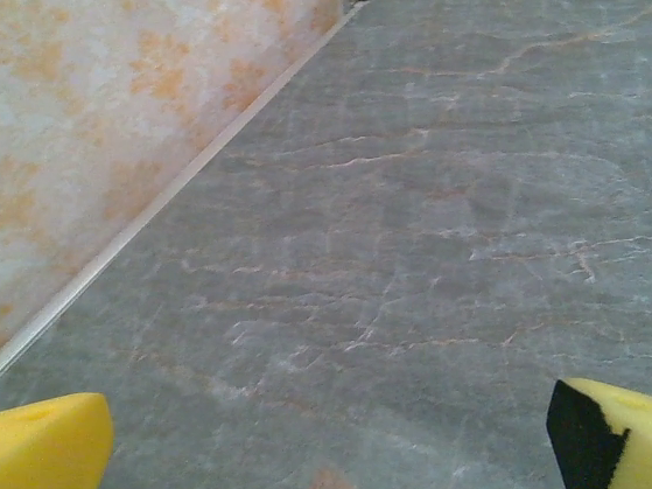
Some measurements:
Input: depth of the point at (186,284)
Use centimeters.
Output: about 24.3 centimeters
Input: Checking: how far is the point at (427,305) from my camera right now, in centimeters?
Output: about 20.5 centimeters
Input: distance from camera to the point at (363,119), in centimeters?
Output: about 30.2 centimeters
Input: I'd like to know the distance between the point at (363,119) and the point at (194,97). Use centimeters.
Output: about 15.0 centimeters
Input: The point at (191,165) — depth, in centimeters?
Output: about 34.0 centimeters
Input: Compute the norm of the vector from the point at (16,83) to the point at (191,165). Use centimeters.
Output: about 11.8 centimeters
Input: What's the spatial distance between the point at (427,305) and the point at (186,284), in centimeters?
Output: about 12.5 centimeters
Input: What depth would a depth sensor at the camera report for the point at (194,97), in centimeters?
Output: about 36.6 centimeters
